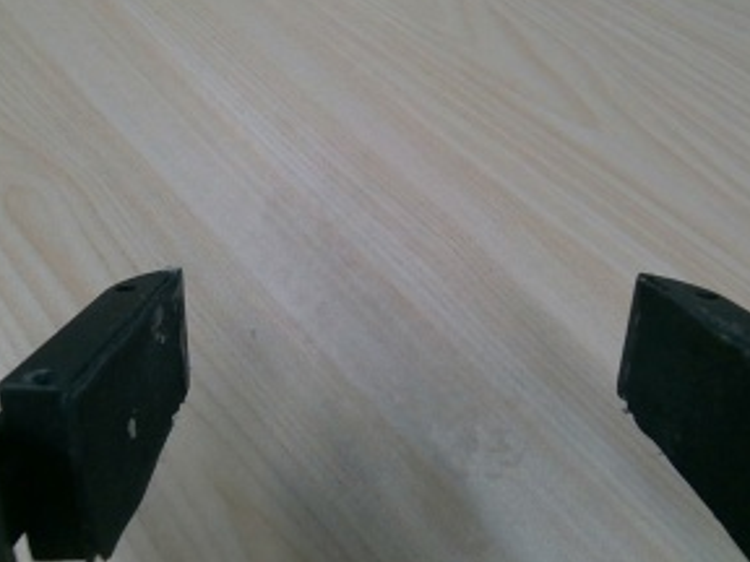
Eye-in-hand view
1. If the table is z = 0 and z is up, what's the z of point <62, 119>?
0.0 inches
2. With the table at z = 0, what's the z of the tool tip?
1.5 inches
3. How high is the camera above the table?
5.5 inches
